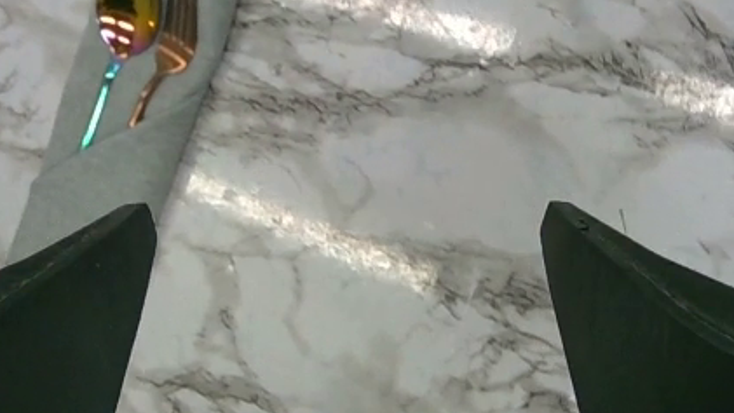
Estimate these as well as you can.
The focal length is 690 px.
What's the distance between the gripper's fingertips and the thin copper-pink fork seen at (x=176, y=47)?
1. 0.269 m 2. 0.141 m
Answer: 1
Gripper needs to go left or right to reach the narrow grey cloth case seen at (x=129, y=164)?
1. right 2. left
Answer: 2
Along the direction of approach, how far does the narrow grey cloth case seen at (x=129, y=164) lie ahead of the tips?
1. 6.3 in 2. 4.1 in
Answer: 1
